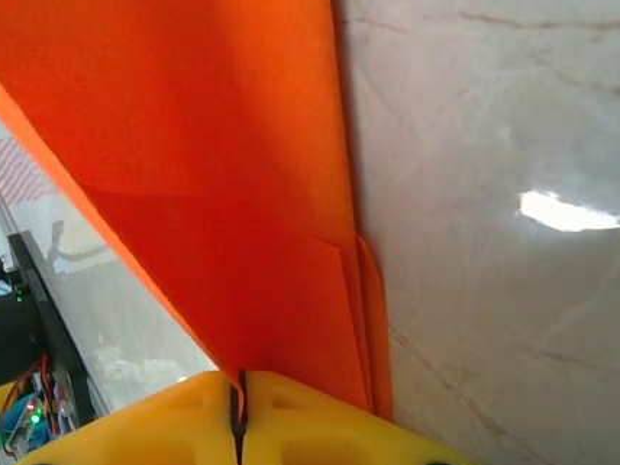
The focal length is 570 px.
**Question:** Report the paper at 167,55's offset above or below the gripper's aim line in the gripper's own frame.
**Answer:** up by 2.2 inches

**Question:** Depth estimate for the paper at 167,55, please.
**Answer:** 2.7 inches

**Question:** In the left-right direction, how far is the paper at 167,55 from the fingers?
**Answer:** left by 0.4 inches

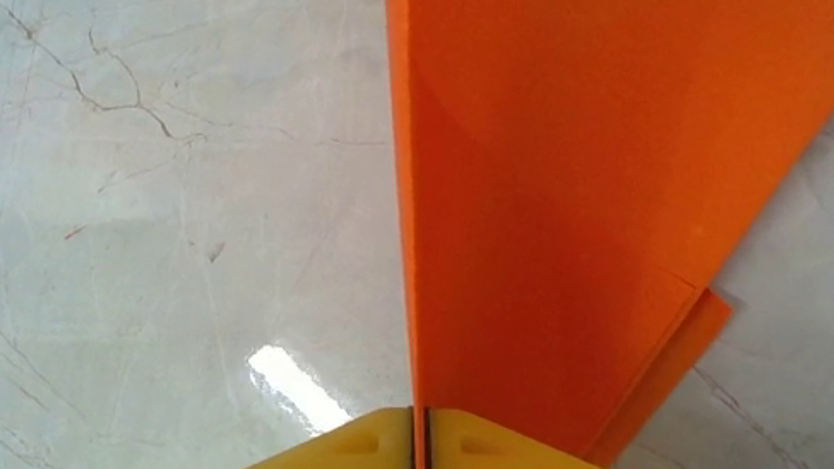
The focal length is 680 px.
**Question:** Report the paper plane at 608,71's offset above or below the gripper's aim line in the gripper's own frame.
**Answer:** up by 1.8 inches

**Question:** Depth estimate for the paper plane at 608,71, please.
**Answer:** 3.9 inches

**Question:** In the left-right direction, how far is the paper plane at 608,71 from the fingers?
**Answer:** right by 1.1 inches

